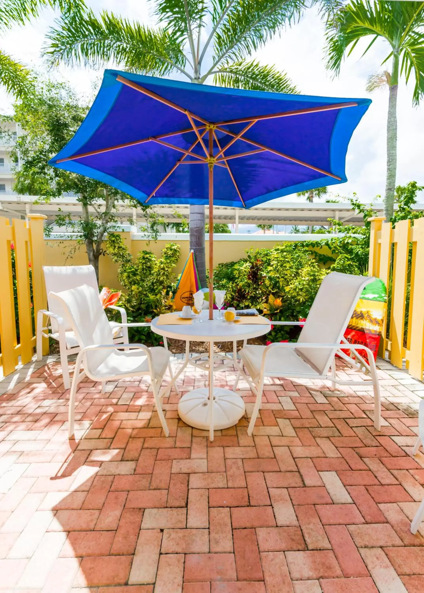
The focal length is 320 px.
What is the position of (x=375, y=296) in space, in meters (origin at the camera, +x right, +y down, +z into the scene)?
(1.94, 0.00, 3.79)

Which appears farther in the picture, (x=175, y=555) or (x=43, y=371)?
(x=43, y=371)

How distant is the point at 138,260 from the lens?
5.71 meters

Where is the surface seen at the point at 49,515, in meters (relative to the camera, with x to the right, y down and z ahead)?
(-0.84, 1.14, 1.66)

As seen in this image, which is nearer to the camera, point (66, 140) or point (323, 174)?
point (323, 174)

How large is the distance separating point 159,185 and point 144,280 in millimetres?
2498

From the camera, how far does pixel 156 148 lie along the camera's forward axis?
2789 millimetres

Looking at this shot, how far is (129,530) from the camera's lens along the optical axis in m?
1.57

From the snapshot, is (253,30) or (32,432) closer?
(32,432)

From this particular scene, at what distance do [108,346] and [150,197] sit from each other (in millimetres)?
1997

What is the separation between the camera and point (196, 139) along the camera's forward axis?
111 inches

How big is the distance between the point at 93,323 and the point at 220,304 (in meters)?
1.07

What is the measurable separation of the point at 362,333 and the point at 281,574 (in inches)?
117

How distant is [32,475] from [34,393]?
1260 millimetres

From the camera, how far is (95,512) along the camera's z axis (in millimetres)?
1676

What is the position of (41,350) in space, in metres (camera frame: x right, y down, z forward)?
(-2.08, 0.67, 3.90)

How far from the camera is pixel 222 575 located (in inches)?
52.7

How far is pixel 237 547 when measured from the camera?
1.47 m

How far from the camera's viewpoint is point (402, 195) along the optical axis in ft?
19.7

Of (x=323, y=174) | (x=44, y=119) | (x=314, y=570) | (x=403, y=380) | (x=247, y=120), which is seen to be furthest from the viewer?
(x=44, y=119)

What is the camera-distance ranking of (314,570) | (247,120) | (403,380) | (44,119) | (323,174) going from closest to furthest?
(314,570), (247,120), (323,174), (403,380), (44,119)

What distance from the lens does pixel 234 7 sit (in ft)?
18.4

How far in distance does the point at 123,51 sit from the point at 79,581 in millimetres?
7312
